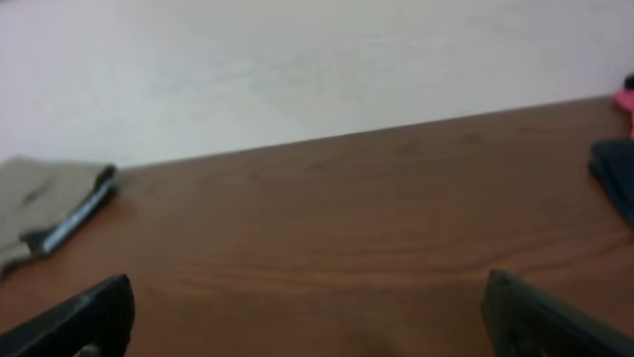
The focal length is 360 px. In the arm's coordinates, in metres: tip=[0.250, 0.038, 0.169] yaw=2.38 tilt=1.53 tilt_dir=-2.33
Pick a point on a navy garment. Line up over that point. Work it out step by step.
Navy garment: at (623, 166)
Going straight down, the gripper lands: below the picture
Gap right in the picture ≈ 0.279 m
Gap up in the picture ≈ 0.242 m
Picture right, in the arm's axes = (cos(yaw), sin(yaw)) = (cos(2.38), sin(2.38)) = (-0.724, 0.690)
Picture up, in the arm's axes = (-sin(yaw), cos(yaw)) = (-0.690, -0.724)
Move = gap right × picture right + gap up × picture up = 0.279 × (-0.724, 0.690) + 0.242 × (-0.690, -0.724) = (-0.369, 0.017) m
Target = tip + move = (0.250, 0.038) + (-0.369, 0.017) = (-0.119, 0.055) m
Length of the move = √((-0.369)² + 0.017²) = 0.369 m
Lined up before the move (within 0.02 m)? 0.369 ≥ 0.02, so no
